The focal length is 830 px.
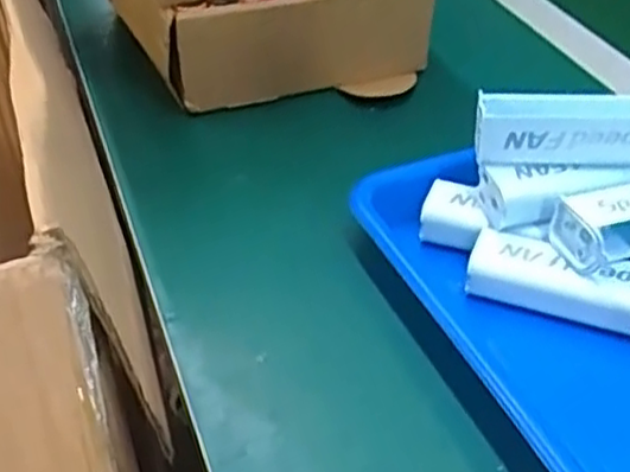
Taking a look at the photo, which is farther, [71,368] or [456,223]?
[456,223]

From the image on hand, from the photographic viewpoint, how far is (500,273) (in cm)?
40.8

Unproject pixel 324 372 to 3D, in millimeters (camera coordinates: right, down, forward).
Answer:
(5, 65, 395)

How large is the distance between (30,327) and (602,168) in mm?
282

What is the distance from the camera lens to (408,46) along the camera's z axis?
57.5 centimetres

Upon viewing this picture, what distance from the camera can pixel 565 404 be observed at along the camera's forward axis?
0.420m

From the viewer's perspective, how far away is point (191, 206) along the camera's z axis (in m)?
0.510

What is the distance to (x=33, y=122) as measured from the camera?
372mm

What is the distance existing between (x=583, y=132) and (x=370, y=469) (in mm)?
193

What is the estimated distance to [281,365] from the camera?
397 mm

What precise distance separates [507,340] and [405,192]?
0.317ft

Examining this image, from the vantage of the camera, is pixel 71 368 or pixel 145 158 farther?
pixel 145 158

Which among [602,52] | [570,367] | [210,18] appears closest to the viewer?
[570,367]

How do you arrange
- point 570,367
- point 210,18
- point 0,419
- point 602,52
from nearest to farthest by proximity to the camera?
point 0,419
point 570,367
point 210,18
point 602,52

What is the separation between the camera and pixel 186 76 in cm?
52.7

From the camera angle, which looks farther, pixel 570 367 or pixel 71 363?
pixel 570 367

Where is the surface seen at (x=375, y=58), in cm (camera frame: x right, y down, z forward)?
(4.2, -12.3, 57.4)

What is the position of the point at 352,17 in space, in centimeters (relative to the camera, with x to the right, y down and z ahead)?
(2.5, -14.4, 54.7)

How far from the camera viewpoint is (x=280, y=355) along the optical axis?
40.2 centimetres

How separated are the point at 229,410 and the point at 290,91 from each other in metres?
0.265

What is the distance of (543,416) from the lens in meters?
0.427

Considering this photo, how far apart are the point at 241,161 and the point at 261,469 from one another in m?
0.228

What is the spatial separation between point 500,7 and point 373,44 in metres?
0.110
